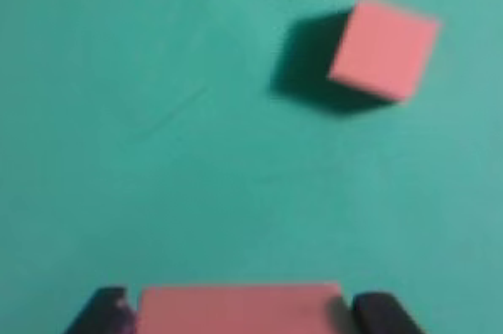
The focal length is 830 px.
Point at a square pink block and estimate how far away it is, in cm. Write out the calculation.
Position in the image: (387, 41)
Edge pixels: (344, 35), (426, 65)
Span in the image = √((426 − 344)² + (65 − 35)²) = 87 px
True span ≈ 3.1 cm
Depth = focal length × true span / span in the image = 830 × 3.1 / 87 = 29.6 cm
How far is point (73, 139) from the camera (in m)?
0.335
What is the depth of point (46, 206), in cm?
33.6
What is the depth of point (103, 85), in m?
0.334
